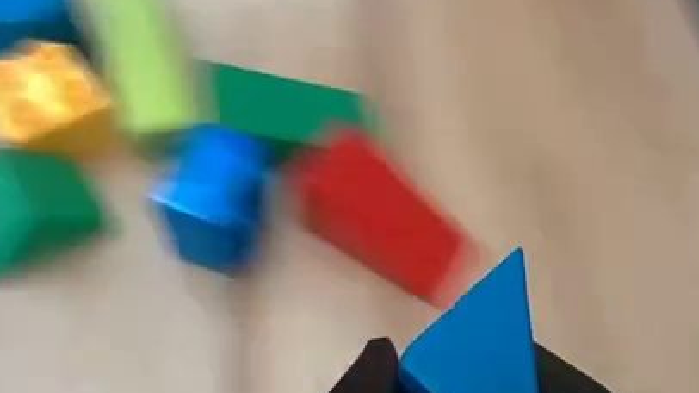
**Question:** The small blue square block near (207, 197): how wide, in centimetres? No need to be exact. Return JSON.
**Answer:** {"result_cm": 3}

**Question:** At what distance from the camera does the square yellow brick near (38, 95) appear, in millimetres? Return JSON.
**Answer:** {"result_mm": 172}

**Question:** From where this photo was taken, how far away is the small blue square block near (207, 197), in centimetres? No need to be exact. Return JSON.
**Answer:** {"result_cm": 16}

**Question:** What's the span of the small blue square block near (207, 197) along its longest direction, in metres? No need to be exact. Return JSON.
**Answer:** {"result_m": 0.04}

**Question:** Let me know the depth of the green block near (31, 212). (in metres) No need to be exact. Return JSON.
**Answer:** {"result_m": 0.16}

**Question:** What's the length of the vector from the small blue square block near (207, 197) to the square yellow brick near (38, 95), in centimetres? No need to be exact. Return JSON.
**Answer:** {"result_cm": 7}

